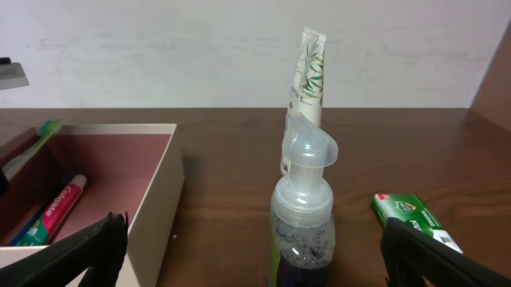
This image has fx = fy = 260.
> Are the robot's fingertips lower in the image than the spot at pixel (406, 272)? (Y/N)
N.
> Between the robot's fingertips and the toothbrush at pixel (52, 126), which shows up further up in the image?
The toothbrush at pixel (52, 126).
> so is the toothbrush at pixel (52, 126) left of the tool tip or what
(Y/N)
Y.
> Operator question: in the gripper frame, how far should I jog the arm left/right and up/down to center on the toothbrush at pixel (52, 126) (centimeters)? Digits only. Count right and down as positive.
-26.7, 5.1
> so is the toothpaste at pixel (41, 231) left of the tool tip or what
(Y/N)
Y.
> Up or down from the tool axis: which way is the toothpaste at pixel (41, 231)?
down
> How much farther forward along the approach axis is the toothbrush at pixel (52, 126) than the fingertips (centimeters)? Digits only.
24.4
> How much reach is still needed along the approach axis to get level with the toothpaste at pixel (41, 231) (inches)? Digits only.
5.6
